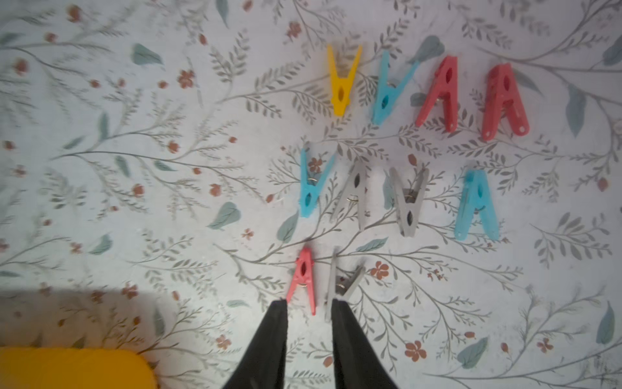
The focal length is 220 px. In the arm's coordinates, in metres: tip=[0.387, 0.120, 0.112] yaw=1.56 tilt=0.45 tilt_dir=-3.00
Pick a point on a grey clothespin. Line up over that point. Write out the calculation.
Grey clothespin: pixel (409, 197)
Going straight down, the gripper lands at: (318, 247)
Offset right in the picture ~ 0.080 m
Offset up in the picture ~ 0.044 m
Picture right, in the arm's axes = (cos(yaw), sin(yaw)) = (cos(1.56), sin(1.56)) = (0.011, 1.000)
Picture up, in the arm's axes = (-sin(yaw), cos(yaw)) = (-1.000, 0.011)
Move = offset right * picture right + offset up * picture up = 0.080 * (0.011, 1.000) + 0.044 * (-1.000, 0.011) = (-0.043, 0.080) m
New position = tip + move = (0.387, 0.120) + (-0.043, 0.080) = (0.344, 0.200) m
Length of the move = sqrt((-0.043)**2 + 0.080**2) = 0.091 m
Lined up to begin with (within 0.02 m)? 0.091 >= 0.02, so no
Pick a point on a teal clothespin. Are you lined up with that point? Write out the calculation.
Teal clothespin: pixel (387, 95)
Going straight down, the gripper lands at: (318, 247)
Offset right in the picture ~ 0.057 m
Offset up in the picture ~ 0.124 m
Picture right, in the arm's axes = (cos(yaw), sin(yaw)) = (cos(1.56), sin(1.56)) = (0.011, 1.000)
Picture up, in the arm's axes = (-sin(yaw), cos(yaw)) = (-1.000, 0.011)
Move = offset right * picture right + offset up * picture up = 0.057 * (0.011, 1.000) + 0.124 * (-1.000, 0.011) = (-0.123, 0.058) m
New position = tip + move = (0.387, 0.120) + (-0.123, 0.058) = (0.264, 0.178) m
Length of the move = sqrt((-0.123)**2 + 0.058**2) = 0.136 m
Lined up (within 0.02 m)? 0.136 >= 0.02, so no
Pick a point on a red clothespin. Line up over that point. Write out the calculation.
Red clothespin: pixel (502, 93)
Going straight down, the gripper lands at: (318, 247)
Offset right in the picture ~ 0.147 m
Offset up in the picture ~ 0.123 m
Picture right, in the arm's axes = (cos(yaw), sin(yaw)) = (cos(1.56), sin(1.56)) = (0.011, 1.000)
Picture up, in the arm's axes = (-sin(yaw), cos(yaw)) = (-1.000, 0.011)
Move = offset right * picture right + offset up * picture up = 0.147 * (0.011, 1.000) + 0.123 * (-1.000, 0.011) = (-0.121, 0.148) m
New position = tip + move = (0.387, 0.120) + (-0.121, 0.148) = (0.266, 0.268) m
Length of the move = sqrt((-0.121)**2 + 0.148**2) = 0.191 m
Lined up to begin with (within 0.02 m)? 0.191 >= 0.02, so no
